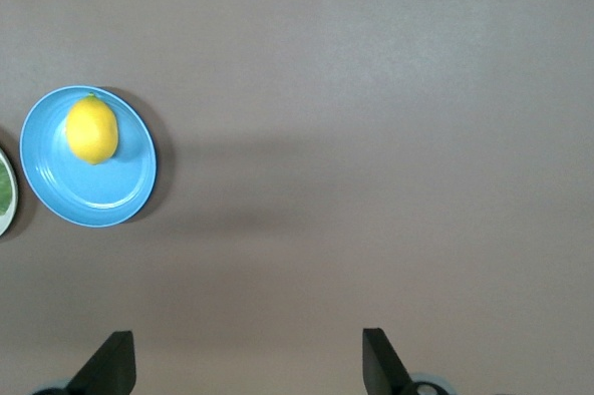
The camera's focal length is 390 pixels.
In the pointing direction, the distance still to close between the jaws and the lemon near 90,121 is 13.4 inches.
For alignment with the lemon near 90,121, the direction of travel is left.
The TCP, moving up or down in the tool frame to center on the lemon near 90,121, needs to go 4.4 inches up.
